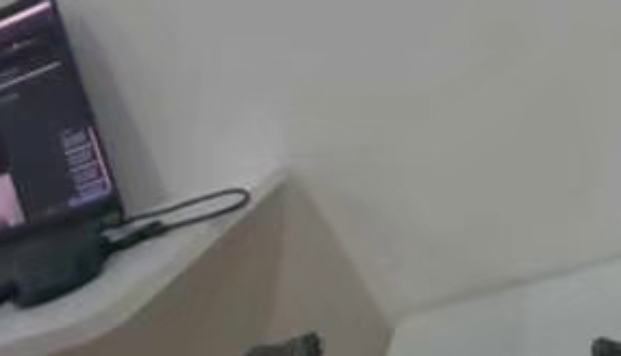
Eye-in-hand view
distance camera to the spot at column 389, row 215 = 76 centimetres
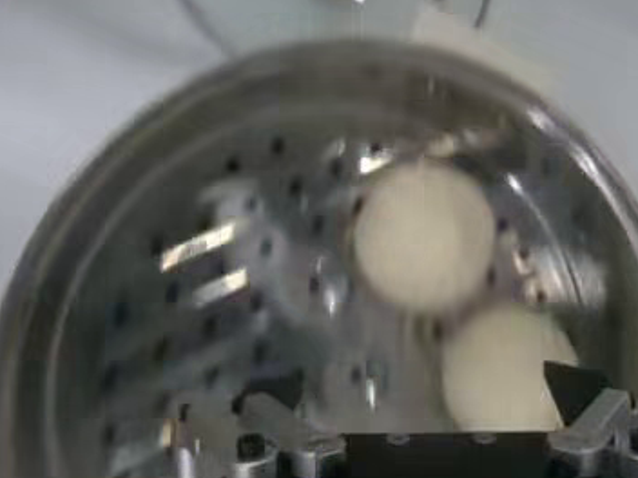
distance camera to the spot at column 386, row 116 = 32 centimetres
